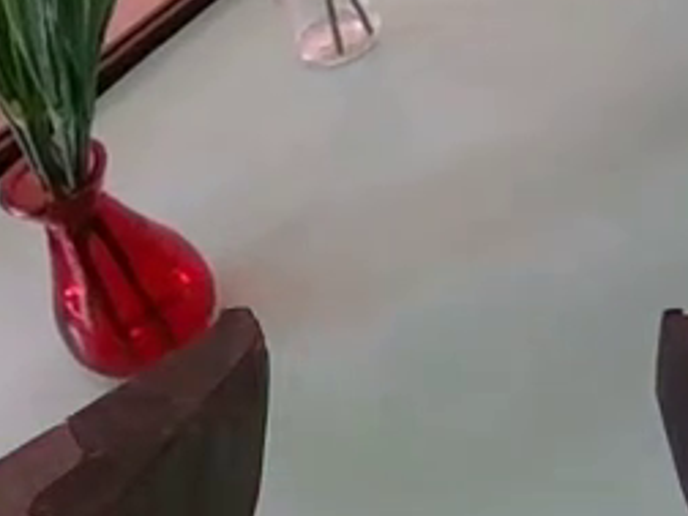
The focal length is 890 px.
- What's the distance from my viewpoint to the red vase at pixel (121, 279)? Report lengths in centimeters. Roughly is fine. Format: JSON
- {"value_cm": 37}
- distance from the surface at (143, 290) to the surface at (9, 105)? Report lengths in centimeters. Roughly is fine. Format: JSON
- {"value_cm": 10}
